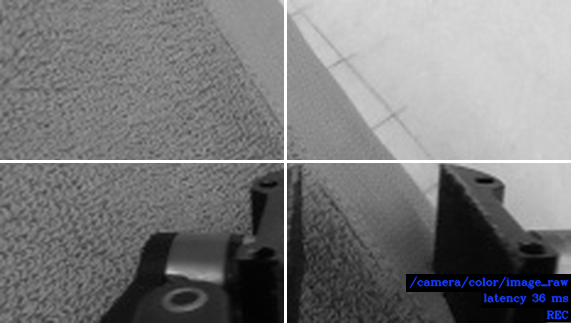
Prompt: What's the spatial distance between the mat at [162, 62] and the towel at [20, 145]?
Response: About 0.035 m

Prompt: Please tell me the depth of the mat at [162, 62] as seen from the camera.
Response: About 0.124 m

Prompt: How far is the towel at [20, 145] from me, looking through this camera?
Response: About 0.117 m

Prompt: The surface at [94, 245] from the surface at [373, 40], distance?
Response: About 0.078 m

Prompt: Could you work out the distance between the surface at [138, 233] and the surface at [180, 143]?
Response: About 0.021 m

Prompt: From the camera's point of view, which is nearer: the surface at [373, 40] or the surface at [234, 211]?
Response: The surface at [234, 211]

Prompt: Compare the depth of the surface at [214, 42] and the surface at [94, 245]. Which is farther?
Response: The surface at [214, 42]

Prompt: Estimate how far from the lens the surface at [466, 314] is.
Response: About 0.079 m

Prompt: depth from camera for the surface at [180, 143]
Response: About 0.113 m

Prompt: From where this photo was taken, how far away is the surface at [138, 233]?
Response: About 0.102 m

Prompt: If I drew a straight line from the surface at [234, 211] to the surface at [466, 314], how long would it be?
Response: About 0.046 m

